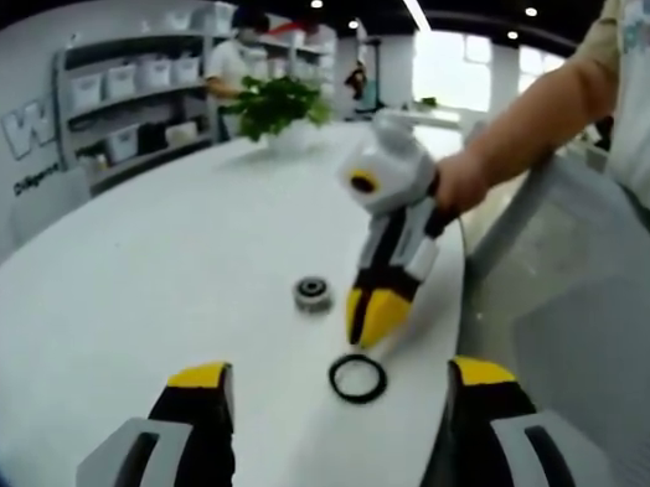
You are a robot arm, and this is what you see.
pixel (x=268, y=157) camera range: 879 millimetres
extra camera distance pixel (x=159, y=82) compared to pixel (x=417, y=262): 1367 millimetres
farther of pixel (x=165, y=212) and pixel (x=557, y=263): pixel (x=165, y=212)
